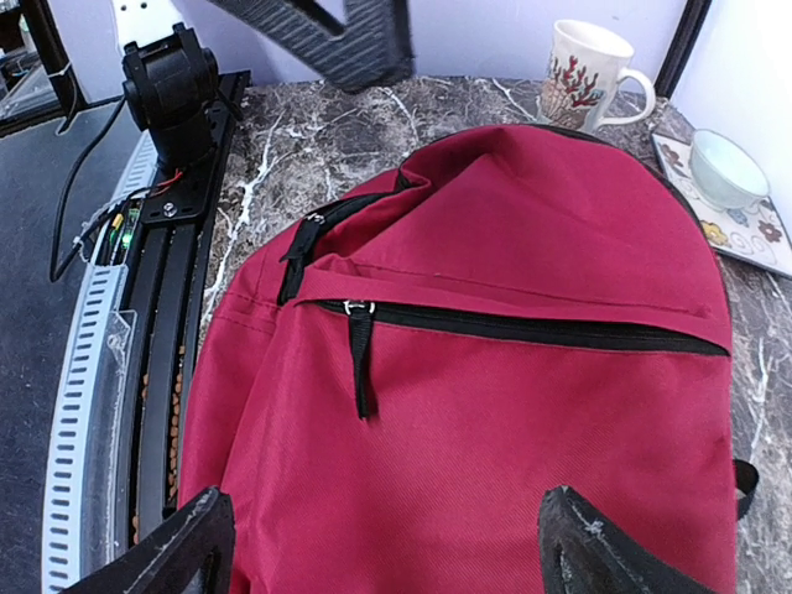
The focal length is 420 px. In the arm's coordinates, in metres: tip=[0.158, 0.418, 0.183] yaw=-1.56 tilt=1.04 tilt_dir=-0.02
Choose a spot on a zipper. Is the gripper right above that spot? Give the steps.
Zipper: pixel (562, 333)
Going straight down, the gripper lands at: (377, 529)
Error right in the image ≈ 0.086 m
Error up in the image ≈ 0.083 m
Image right, in the arm's axes = (cos(yaw), sin(yaw)) = (cos(-1.56), sin(-1.56)) = (0.011, -1.000)
Image up, in the arm's axes = (-sin(yaw), cos(yaw)) = (1.000, 0.011)
Move = error right × image right + error up × image up = 0.086 × (0.011, -1.000) + 0.083 × (1.000, 0.011) = (0.084, -0.085) m
Goal = tip + move = (0.158, 0.418) + (0.084, -0.085) = (0.242, 0.333) m
Length of the move = √(0.084² + (-0.085)²) = 0.120 m
Lined up (within 0.02 m)? 0.120 ≥ 0.02, so no
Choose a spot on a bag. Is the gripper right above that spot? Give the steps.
Bag: pixel (493, 328)
Going straight down, the gripper lands at: (377, 529)
Error right in the image ≈ 0.051 m
Error up in the image ≈ 0.085 m
Image right, in the arm's axes = (cos(yaw), sin(yaw)) = (cos(-1.56), sin(-1.56)) = (0.011, -1.000)
Image up, in the arm's axes = (-sin(yaw), cos(yaw)) = (1.000, 0.011)
Move = error right × image right + error up × image up = 0.051 × (0.011, -1.000) + 0.085 × (1.000, 0.011) = (0.086, -0.050) m
Goal = tip + move = (0.158, 0.418) + (0.086, -0.050) = (0.244, 0.368) m
Length of the move = √(0.086² + (-0.050)²) = 0.099 m
Lined up (within 0.02 m)? 0.099 ≥ 0.02, so no
